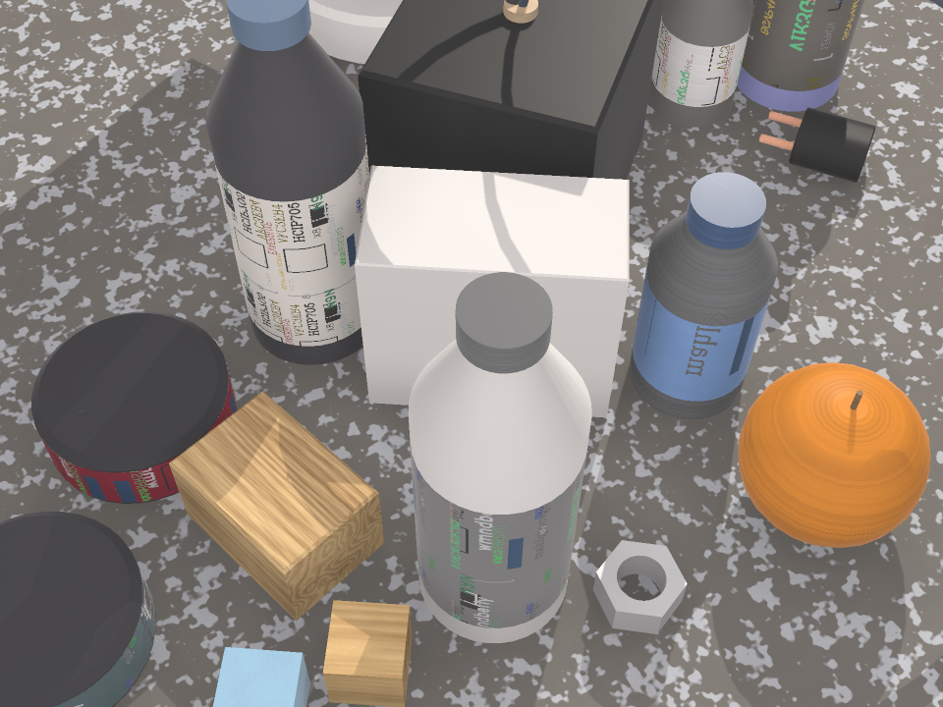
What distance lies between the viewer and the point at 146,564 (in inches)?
21.11

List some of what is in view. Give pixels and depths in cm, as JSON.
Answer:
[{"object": "bottle", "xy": [497, 464], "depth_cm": 41.1}]

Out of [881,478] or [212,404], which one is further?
[212,404]

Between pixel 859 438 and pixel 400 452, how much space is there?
0.654 feet

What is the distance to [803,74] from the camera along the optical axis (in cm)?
68.0

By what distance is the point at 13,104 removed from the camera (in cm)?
70.3

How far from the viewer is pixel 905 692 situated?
19.85 inches

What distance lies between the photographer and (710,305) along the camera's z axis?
0.52 meters

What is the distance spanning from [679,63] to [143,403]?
32.7 cm

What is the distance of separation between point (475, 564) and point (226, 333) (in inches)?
8.24

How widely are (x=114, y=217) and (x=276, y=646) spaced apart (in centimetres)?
25.7

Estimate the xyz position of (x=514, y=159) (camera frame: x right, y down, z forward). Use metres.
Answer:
(0.019, -0.085, 0.554)

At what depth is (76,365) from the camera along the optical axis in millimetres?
554

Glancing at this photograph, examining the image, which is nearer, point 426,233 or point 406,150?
point 426,233

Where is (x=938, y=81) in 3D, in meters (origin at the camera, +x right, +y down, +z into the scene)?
(0.265, -0.154, 0.717)

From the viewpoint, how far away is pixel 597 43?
0.56 m

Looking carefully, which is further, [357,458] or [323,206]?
[357,458]

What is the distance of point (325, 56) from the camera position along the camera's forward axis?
493 millimetres
